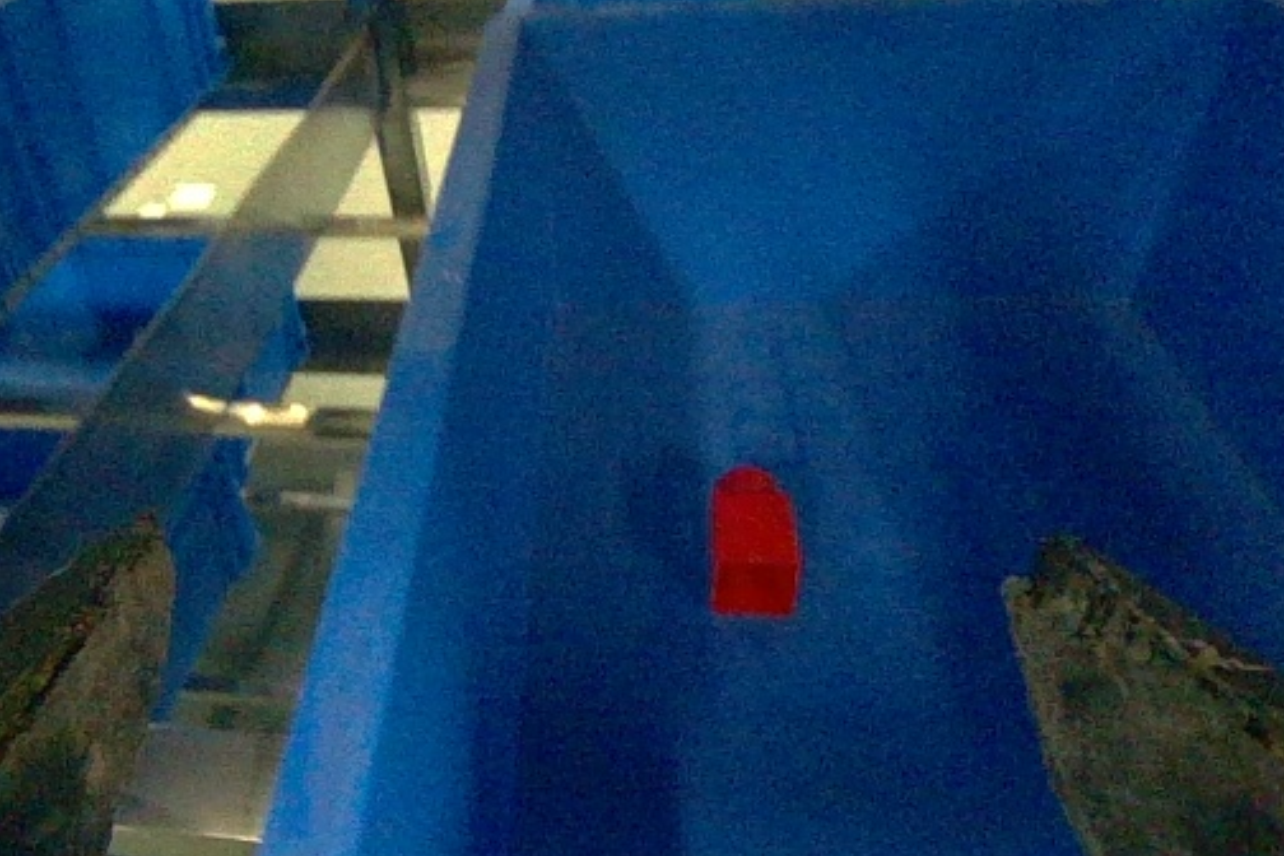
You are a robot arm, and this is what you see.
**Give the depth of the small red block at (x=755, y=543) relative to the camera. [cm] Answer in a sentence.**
The small red block at (x=755, y=543) lies at roughly 39.5 cm from the camera.

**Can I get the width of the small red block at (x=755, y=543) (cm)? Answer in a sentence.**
The small red block at (x=755, y=543) is approximately 3.3 cm in width.

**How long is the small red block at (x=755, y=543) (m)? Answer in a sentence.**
At full length, the small red block at (x=755, y=543) measures close to 0.060 m.

